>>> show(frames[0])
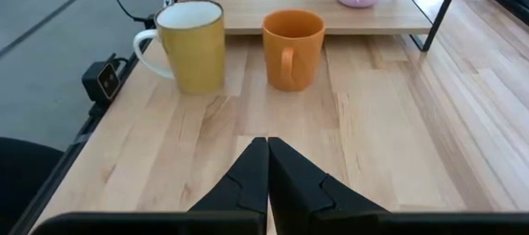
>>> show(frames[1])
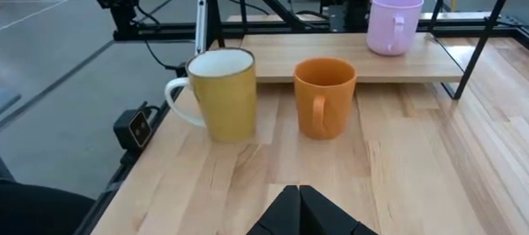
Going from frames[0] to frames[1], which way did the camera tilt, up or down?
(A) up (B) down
(A)
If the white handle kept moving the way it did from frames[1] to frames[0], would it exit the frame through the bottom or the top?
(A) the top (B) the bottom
(A)
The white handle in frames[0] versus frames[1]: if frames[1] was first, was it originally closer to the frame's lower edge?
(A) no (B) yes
(B)
